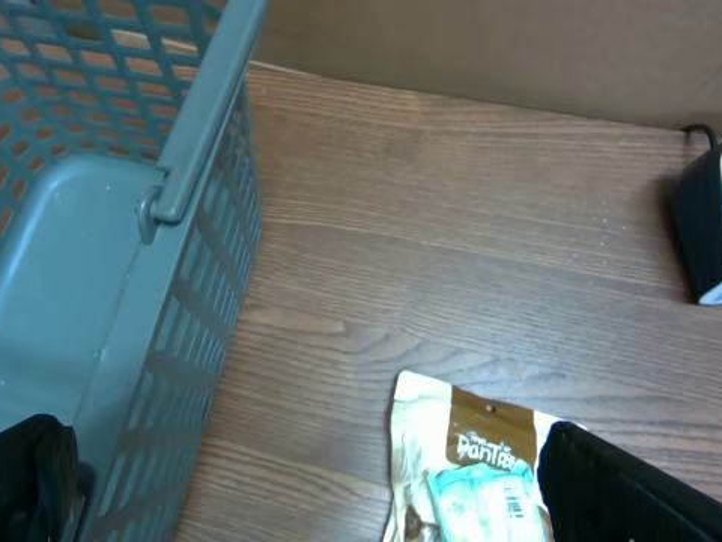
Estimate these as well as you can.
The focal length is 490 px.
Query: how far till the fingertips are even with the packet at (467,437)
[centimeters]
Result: 20.7 cm
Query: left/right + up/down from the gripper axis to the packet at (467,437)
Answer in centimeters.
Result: right 12.7 cm / down 20.3 cm
